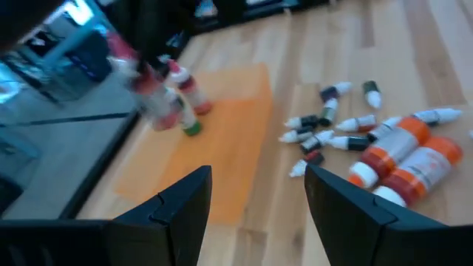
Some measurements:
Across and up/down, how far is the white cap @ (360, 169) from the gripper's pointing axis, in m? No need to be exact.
0.12 to the right, then 0.07 down
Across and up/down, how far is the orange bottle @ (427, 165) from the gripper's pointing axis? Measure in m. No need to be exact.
0.18 to the right, then 0.05 down
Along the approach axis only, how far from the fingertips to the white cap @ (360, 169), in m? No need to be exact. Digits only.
0.14
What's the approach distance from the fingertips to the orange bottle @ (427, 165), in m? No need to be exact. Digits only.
0.11
